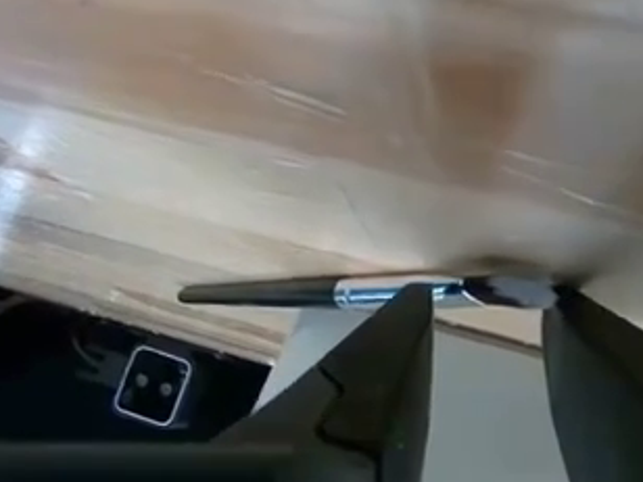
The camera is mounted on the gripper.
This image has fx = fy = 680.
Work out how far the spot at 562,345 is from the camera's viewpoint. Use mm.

The camera is 90 mm from the spot at 562,345.

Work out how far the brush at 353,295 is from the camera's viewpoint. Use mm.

The camera is 146 mm from the brush at 353,295.

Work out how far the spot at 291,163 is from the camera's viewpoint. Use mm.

The camera is 92 mm from the spot at 291,163.

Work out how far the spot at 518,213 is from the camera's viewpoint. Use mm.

The camera is 82 mm from the spot at 518,213.

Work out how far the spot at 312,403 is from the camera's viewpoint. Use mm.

The camera is 68 mm from the spot at 312,403.

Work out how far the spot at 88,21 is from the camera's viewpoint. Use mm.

The camera is 72 mm from the spot at 88,21.

